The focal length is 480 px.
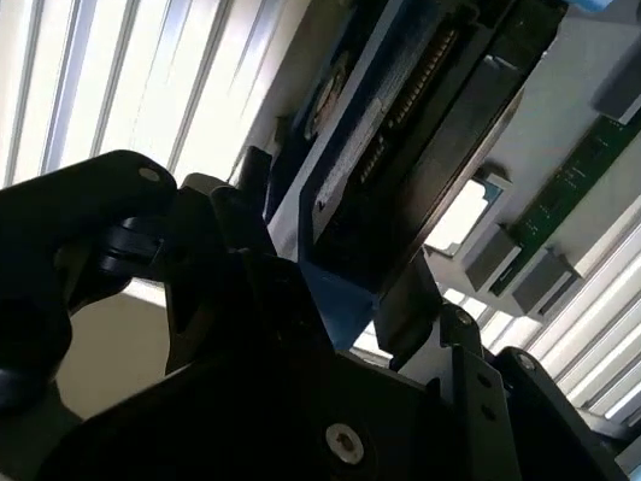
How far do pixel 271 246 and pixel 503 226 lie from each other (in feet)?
0.663

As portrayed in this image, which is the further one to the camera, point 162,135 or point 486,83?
point 162,135

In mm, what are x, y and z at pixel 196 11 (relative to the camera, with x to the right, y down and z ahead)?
(-58, -107, 220)

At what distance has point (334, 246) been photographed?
0.106 metres

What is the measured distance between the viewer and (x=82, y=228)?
80mm

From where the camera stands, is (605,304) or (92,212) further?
(605,304)

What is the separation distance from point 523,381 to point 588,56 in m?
0.190

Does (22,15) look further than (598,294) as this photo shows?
No

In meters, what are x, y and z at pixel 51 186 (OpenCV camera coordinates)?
(-0.048, -0.010, 0.084)

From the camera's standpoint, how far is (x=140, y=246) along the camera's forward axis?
9.5 cm

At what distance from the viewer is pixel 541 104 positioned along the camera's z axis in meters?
0.238

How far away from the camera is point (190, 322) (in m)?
0.097

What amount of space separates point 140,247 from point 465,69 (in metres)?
0.072

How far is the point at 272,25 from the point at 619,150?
6.89 inches

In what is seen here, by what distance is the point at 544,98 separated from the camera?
0.237m

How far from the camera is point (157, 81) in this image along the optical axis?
235 millimetres

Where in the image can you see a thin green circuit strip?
(583,174)

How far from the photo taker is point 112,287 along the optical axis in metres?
0.092

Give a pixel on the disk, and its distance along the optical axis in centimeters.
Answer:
[418, 125], 9.4 centimeters
